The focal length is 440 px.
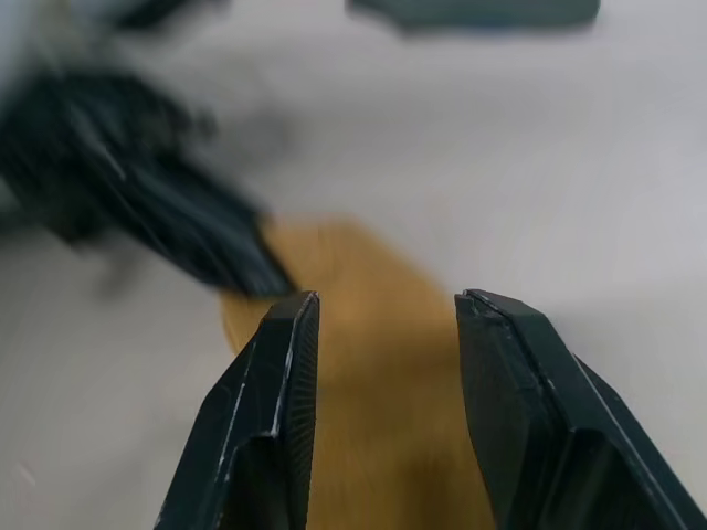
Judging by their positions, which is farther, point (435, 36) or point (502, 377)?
point (435, 36)

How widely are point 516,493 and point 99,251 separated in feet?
0.559

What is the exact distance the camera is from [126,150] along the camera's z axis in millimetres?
145

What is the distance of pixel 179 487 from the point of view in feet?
0.180

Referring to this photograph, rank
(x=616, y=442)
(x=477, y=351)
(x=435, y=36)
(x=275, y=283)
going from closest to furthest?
(x=616, y=442)
(x=477, y=351)
(x=275, y=283)
(x=435, y=36)

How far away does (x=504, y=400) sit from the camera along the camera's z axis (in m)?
0.067

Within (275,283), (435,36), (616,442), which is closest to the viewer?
(616,442)

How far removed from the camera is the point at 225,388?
6.6cm

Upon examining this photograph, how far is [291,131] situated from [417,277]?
11.7 cm

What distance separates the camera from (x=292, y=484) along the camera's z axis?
0.064 m

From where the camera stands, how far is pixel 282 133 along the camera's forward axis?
0.235 m

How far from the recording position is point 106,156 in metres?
0.142

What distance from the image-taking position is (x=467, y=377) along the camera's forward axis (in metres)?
0.087

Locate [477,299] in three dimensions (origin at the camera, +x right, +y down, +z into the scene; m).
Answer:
(0.027, 0.007, 0.088)

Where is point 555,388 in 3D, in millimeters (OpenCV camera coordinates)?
(30, 18, 61)

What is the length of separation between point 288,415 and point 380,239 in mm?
130

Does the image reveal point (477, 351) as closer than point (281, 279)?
Yes

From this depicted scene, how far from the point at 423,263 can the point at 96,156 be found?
0.413 feet

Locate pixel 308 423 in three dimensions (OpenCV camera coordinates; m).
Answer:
(-0.007, 0.029, 0.079)

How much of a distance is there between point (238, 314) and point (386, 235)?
0.073 meters

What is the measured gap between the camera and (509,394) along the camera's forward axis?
6.5 cm

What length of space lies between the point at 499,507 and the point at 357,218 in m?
0.141

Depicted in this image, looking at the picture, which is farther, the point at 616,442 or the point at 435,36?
the point at 435,36
